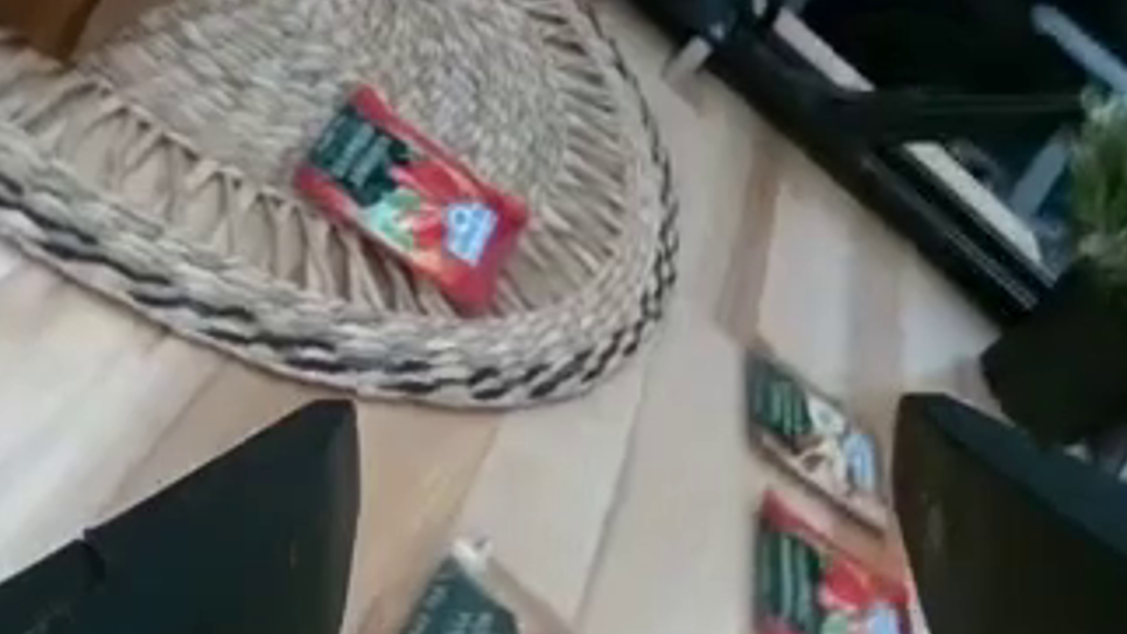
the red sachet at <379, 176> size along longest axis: 7.5 cm.
